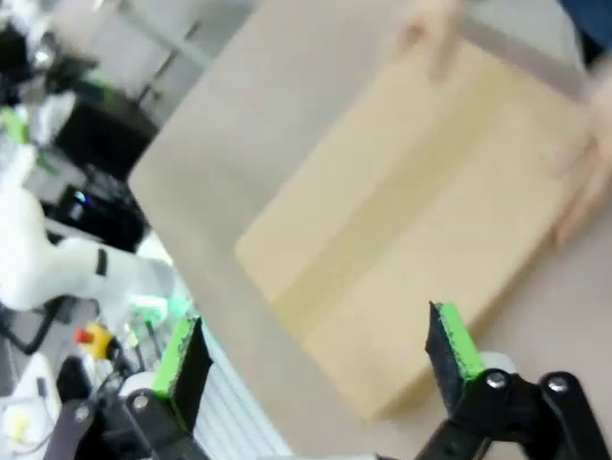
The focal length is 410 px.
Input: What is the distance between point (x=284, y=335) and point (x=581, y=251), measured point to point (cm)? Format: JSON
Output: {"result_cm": 37.8}
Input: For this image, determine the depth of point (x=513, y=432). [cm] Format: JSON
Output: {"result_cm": 9.0}
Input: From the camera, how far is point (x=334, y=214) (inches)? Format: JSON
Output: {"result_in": 16.8}
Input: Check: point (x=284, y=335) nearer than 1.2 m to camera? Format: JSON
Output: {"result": true}
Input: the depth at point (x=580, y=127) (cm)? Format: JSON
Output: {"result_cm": 32.2}
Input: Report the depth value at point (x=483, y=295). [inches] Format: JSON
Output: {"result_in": 12.9}
